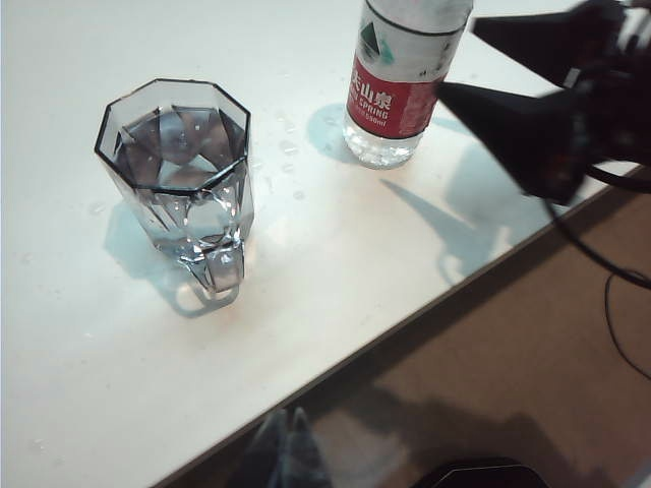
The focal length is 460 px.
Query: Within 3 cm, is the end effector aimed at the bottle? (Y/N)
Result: N
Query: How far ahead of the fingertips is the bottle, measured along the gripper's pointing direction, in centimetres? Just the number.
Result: 24.3
